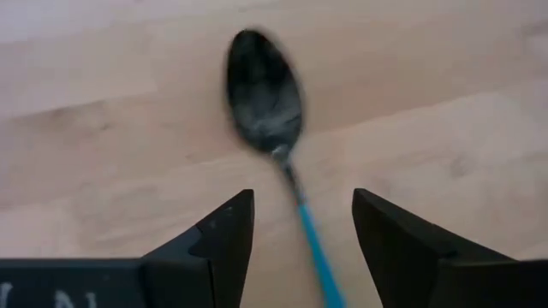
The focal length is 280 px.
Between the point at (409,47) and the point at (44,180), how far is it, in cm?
approximately 21.5 cm

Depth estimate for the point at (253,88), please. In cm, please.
approximately 14.1 cm

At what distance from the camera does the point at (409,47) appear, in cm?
approximately 17.7 cm

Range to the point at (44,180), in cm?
approximately 12.7 cm

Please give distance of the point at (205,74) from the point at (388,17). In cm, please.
approximately 12.6 cm

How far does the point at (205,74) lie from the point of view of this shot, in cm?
approximately 15.4 cm

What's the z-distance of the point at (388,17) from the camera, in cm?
approximately 18.3 cm

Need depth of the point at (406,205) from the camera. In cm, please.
approximately 14.3 cm

